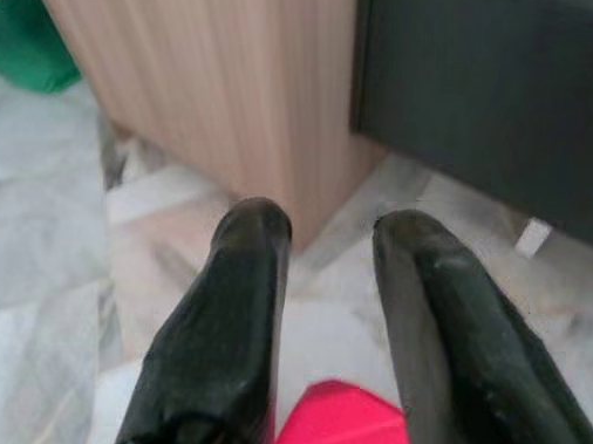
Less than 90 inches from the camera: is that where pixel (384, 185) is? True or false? True
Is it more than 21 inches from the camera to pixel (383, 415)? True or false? False
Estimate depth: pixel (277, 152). About 29.0 inches
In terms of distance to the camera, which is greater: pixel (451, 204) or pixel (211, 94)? Pixel (451, 204)
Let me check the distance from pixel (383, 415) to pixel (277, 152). About 18.2 inches
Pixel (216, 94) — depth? About 28.6 inches
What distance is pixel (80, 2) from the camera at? About 31.0 inches
